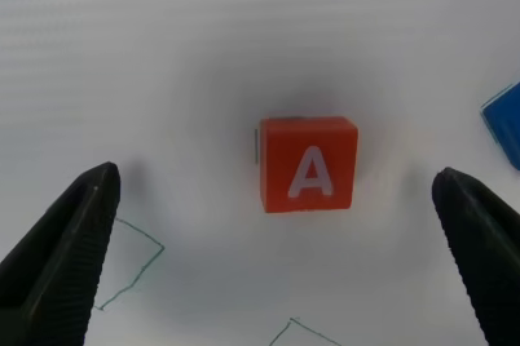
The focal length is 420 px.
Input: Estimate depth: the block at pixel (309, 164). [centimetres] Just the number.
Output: 13
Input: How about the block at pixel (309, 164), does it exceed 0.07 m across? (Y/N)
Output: N
